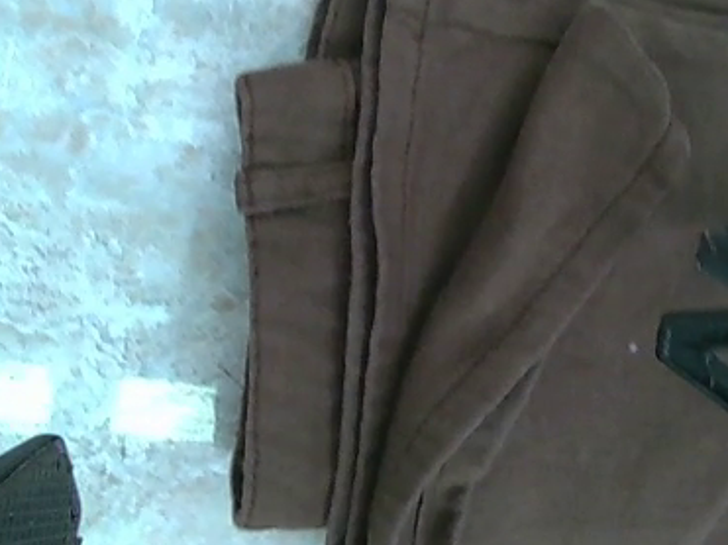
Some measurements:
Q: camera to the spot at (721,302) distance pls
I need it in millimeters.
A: 277 millimeters
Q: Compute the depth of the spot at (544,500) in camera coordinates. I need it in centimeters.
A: 26.8 centimeters
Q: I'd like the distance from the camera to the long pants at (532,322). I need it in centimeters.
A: 23.0 centimeters
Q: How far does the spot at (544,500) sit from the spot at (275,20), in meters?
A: 0.186 meters
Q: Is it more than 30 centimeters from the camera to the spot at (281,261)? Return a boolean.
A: false
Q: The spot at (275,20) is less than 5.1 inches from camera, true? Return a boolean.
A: false
